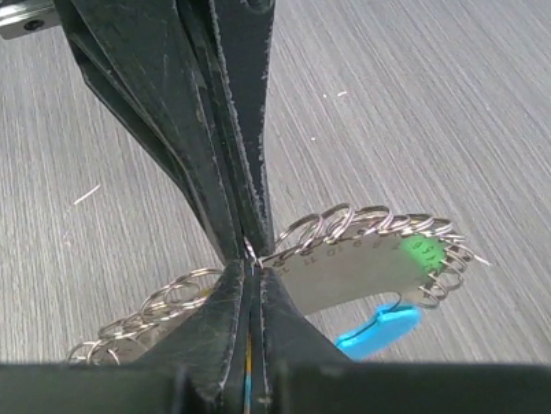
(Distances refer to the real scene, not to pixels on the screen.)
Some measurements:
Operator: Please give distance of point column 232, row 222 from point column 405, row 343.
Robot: 24.7 cm
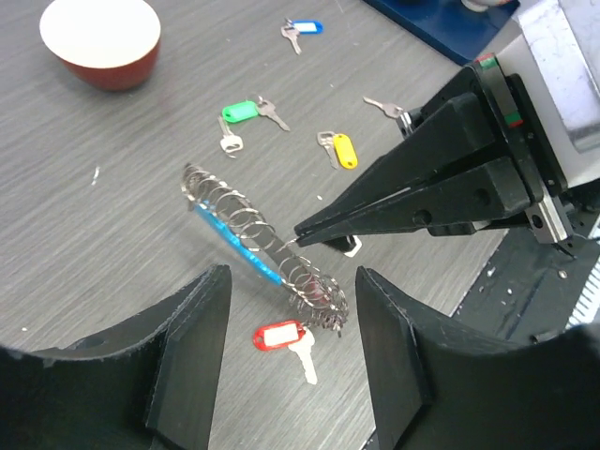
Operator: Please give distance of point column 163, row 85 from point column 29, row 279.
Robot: 25.9 cm
